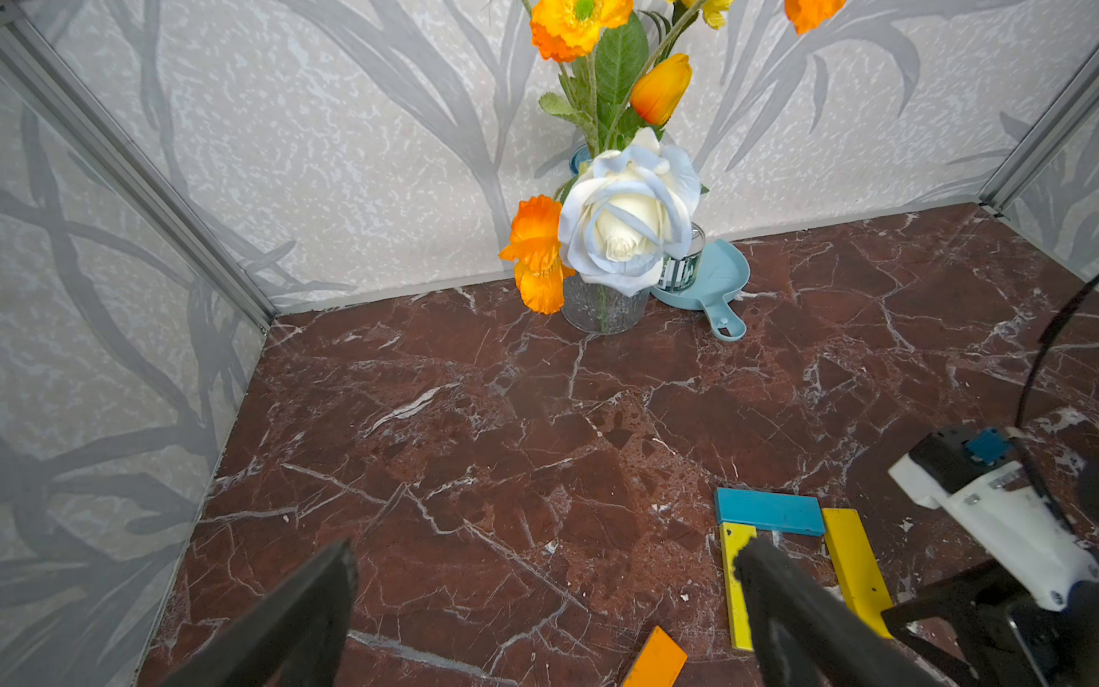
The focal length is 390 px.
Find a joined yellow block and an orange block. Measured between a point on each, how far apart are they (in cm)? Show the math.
Joined yellow block: pixel (860, 578), depth ~ 32.3 cm
Orange block: pixel (658, 664), depth ~ 30.2 cm
Gap in the image plane ~ 18.4 cm
Depth gap = 32.3 - 30.2 = 2.1 cm
Straight-line distance = sqrt(gap in the image plane**2 + depth gap**2) = sqrt(18.4**2 + 2.1**2) = 18.5 cm
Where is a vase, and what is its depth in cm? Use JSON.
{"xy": [597, 311], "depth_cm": 49.4}
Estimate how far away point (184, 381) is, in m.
0.476
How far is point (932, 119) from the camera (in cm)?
54.7
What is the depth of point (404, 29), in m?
0.392
